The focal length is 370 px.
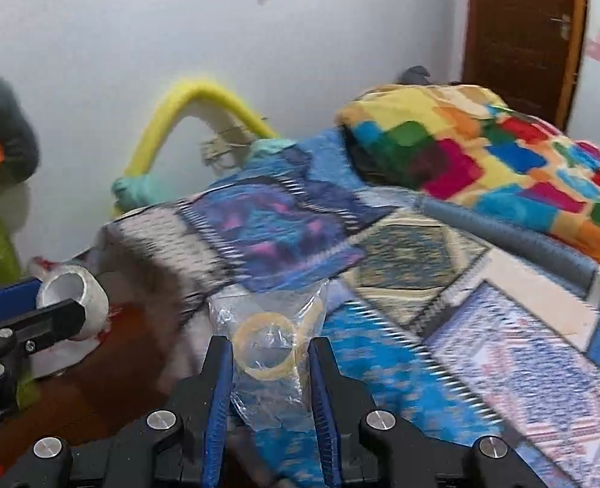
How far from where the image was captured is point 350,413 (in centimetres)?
8.4

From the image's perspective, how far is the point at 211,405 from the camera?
82 mm

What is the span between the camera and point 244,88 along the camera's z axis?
4.394ft

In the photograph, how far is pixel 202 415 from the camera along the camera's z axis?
78mm

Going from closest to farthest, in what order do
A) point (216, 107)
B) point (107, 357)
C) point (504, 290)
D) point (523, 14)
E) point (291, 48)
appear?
point (504, 290)
point (107, 357)
point (216, 107)
point (291, 48)
point (523, 14)

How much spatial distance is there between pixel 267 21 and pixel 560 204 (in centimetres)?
119.3

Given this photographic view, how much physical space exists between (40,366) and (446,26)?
3092 mm

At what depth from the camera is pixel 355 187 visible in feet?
2.849

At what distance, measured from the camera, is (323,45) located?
153.0 centimetres

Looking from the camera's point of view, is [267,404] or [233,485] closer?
[267,404]

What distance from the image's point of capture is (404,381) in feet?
1.226

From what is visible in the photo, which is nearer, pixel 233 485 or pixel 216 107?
pixel 233 485

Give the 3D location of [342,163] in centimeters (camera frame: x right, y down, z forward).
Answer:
(10.5, -19.4, 89.2)

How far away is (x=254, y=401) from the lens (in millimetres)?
117

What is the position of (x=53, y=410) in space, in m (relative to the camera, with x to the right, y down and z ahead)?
(-0.633, 0.434, 0.745)

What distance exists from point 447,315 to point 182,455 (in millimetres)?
441

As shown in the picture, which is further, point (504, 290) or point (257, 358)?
point (504, 290)

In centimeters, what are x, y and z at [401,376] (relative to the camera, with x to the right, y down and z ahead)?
(11.3, 14.2, 37.9)

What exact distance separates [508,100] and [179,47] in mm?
2463

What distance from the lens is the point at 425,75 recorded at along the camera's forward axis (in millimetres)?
2045

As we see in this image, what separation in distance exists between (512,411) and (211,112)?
1.269 m

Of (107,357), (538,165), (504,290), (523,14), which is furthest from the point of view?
(523,14)

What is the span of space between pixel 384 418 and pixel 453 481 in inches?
0.91
